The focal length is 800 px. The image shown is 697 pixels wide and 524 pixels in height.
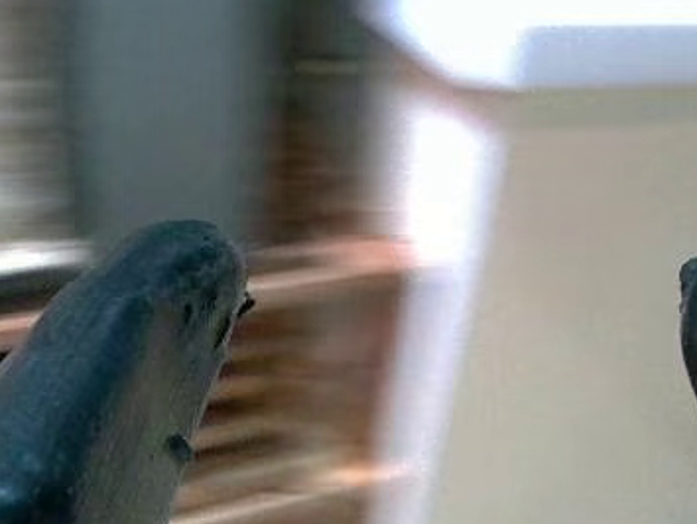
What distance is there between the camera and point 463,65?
1.178 ft

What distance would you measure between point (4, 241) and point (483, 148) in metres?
0.222

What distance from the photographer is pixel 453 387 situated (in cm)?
47.2

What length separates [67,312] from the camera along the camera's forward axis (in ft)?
0.247

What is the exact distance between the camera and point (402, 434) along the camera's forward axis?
552mm

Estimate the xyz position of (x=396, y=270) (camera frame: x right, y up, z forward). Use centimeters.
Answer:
(2.6, -0.4, 42.0)

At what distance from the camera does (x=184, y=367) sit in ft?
0.283

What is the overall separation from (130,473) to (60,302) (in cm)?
1.8

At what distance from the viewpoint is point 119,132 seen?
0.339 meters

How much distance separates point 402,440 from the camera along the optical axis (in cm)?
56.0

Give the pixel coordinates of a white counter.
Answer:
(644, 28)

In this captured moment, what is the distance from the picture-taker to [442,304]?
437 mm

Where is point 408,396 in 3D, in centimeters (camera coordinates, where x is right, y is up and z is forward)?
(3.6, -7.7, 46.7)
